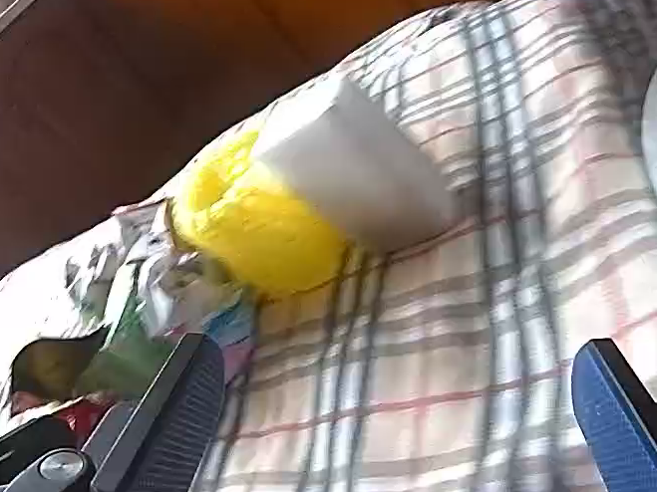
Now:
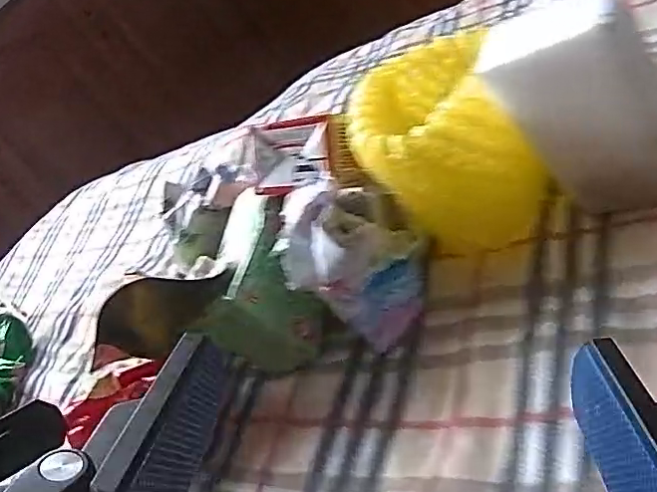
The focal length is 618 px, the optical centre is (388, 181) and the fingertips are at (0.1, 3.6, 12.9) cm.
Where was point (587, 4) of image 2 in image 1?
[330, 91]
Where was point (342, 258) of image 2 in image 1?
[175, 309]
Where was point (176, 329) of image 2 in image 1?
[73, 377]
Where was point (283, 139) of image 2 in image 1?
[139, 219]
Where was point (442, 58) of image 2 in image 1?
[249, 142]
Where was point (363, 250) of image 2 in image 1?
[195, 301]
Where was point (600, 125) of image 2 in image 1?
[350, 187]
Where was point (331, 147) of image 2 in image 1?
[170, 223]
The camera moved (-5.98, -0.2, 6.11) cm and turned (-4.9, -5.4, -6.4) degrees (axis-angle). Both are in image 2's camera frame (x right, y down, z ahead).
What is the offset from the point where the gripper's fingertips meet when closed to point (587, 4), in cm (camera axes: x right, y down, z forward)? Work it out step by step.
Match in image 1: (330, 91)
Lens distortion: too large to triangulate
Depth by eye ≈ 17.9 cm
Right of the camera ≈ 6.2 cm
Down from the camera ≈ -5.5 cm
Offset = (right, down, depth) − fingertips = (6.2, -5.5, 17.9) − (0.1, 3.6, 12.9) = (6.1, -9.1, 5.0) cm
Would closing now pinch that exact spot? no
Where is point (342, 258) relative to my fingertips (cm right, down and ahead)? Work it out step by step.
Match in image 1: (175, 309)
Lens distortion: too large to triangulate
Depth by eye ≈ 22.3 cm
Right of the camera = (x − centre x) × depth ÷ focal length = (342 − 388) × 22.3 ÷ 618 = -1.7 cm
Down from the camera = (y − centre y) × depth ÷ focal length = (258 − 181) × 22.3 ÷ 618 = 2.8 cm
Offset = (right, down, depth) − fingertips = (-1.7, 2.8, 22.3) − (0.1, 3.6, 12.9) = (-1.8, -0.8, 9.4) cm
Would closing now pinch that exact spot? no
